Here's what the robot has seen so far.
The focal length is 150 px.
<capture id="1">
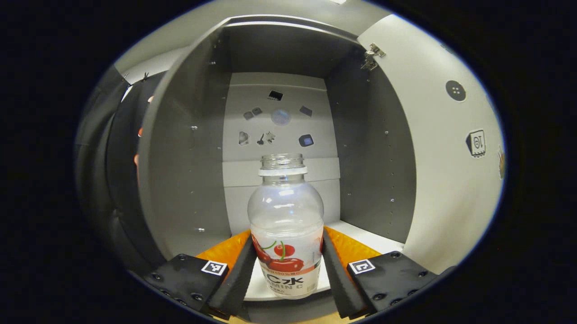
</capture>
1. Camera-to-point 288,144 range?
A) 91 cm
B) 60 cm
B)
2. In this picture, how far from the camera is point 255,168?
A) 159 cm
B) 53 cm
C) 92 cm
B)
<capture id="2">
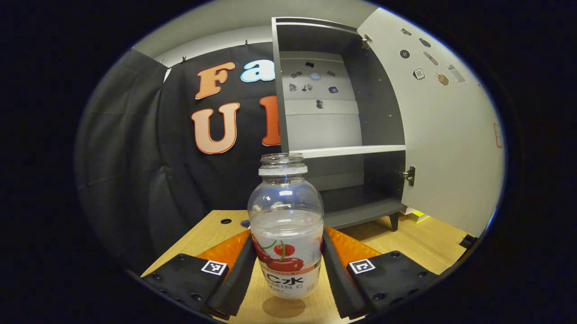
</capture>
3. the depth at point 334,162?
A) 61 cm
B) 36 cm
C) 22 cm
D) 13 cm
A)
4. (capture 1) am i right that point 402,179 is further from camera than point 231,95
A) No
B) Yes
A)
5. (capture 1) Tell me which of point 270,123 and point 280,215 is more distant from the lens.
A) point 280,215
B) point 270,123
B)
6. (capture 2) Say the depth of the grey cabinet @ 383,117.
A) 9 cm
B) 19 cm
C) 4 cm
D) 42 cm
D)
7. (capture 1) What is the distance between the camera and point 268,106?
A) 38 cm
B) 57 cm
B)
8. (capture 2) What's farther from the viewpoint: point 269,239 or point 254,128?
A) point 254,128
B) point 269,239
A)
